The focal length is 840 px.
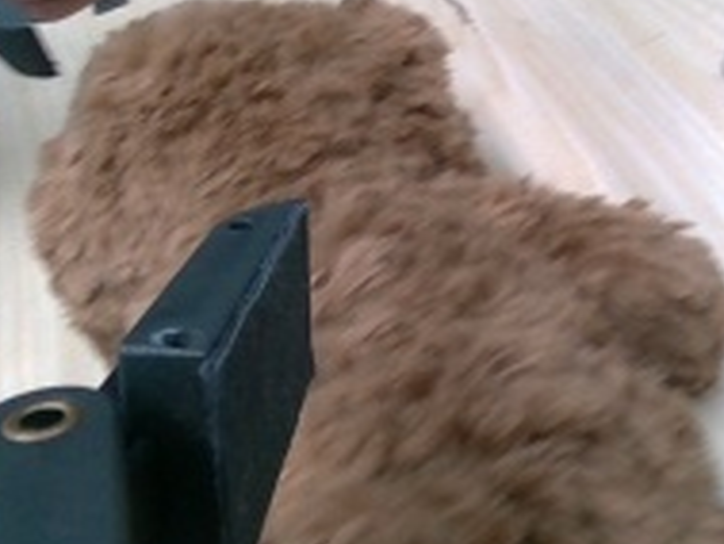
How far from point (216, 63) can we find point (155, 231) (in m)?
0.049

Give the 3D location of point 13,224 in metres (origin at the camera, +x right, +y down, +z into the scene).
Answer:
(-0.164, -0.024, 0.413)

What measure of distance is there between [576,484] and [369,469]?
0.038 metres

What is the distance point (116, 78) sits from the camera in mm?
236

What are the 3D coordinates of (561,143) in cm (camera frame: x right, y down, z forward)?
(8.5, -5.5, 34.5)

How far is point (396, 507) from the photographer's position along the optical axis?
0.504 ft

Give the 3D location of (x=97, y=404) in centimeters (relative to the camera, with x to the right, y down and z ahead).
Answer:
(-2.1, 1.0, 7.0)

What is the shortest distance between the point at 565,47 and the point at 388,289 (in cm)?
24.5

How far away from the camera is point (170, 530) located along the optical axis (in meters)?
0.075

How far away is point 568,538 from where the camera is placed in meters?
0.151

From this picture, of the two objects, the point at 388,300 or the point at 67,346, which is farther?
the point at 67,346

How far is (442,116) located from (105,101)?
3.70 inches

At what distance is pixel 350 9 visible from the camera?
271 mm

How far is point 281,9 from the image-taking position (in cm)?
25.4

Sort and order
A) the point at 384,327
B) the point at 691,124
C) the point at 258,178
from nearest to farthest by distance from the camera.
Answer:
the point at 384,327 → the point at 258,178 → the point at 691,124

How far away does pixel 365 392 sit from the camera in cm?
16.9

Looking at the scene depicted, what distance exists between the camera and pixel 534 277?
193 millimetres

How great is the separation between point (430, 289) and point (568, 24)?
260 mm

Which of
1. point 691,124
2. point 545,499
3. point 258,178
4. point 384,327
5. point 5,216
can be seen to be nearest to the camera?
point 545,499

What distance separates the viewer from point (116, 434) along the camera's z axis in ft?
0.221

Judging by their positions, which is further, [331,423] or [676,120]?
[676,120]

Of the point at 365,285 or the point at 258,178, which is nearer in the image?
the point at 365,285
